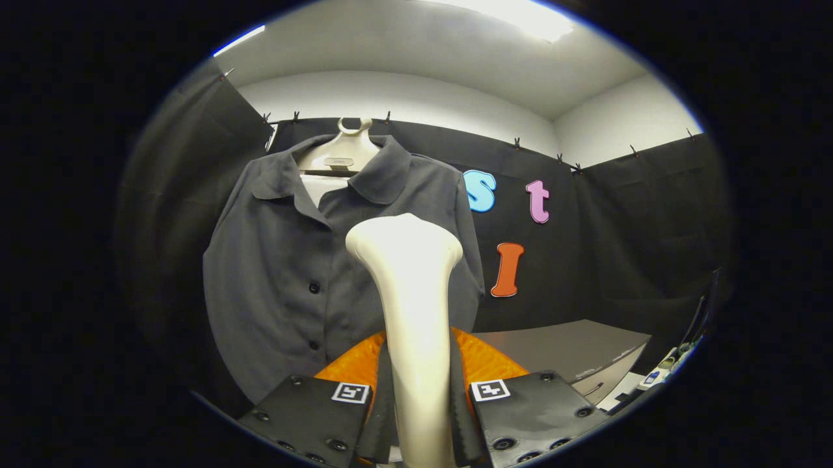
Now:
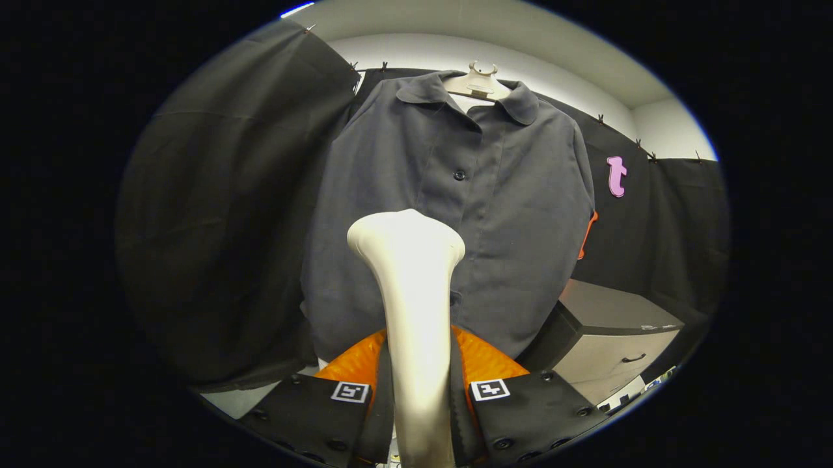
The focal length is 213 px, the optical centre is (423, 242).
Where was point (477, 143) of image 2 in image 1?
[330, 244]
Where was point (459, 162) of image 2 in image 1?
[312, 272]
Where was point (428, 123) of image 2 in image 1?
[280, 225]
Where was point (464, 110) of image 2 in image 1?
[316, 202]
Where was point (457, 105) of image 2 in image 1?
[308, 196]
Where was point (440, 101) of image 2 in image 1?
[289, 194]
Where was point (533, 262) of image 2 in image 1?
hidden
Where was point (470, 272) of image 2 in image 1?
hidden
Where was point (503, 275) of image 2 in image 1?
hidden
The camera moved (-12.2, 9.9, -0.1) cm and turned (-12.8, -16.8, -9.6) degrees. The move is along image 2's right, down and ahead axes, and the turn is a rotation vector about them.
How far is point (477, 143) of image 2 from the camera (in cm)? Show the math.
Match in image 1: (330, 244)
Lens distortion: too large to triangulate
Depth ≈ 28.3 cm
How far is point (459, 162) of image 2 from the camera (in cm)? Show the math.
Match in image 1: (312, 272)
Lens distortion: too large to triangulate
Depth ≈ 29.0 cm
